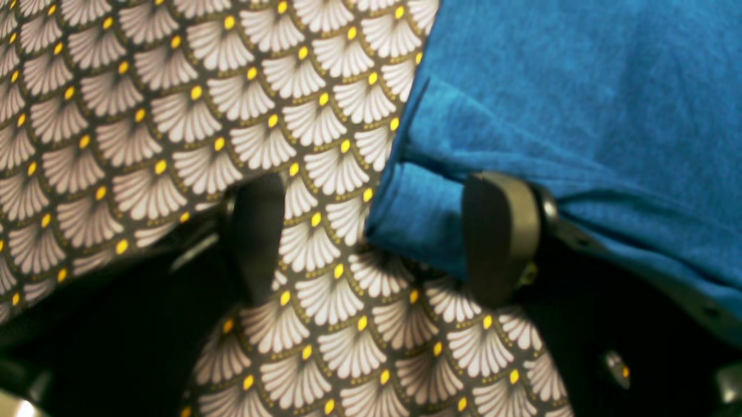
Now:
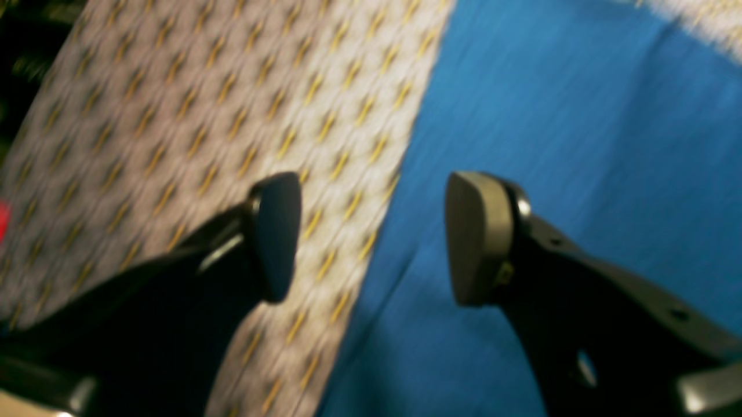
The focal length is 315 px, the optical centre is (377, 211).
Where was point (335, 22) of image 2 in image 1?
out of view
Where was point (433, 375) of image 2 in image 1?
out of view
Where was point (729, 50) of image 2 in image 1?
out of view
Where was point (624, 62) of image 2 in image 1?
[628, 30]
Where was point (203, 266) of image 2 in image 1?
on the gripper
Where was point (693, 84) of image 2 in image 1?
[710, 60]
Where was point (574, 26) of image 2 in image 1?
out of view
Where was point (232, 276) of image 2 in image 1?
on the gripper
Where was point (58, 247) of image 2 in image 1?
out of view
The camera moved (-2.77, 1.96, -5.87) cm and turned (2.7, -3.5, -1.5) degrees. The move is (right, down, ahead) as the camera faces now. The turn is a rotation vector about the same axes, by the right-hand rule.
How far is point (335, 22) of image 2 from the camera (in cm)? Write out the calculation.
Match in image 1: out of view, so can't triangulate
Depth by eye ~ 23.1 cm
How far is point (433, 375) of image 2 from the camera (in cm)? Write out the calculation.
Match in image 1: out of view, so can't triangulate
Depth by eye ~ 19.7 cm
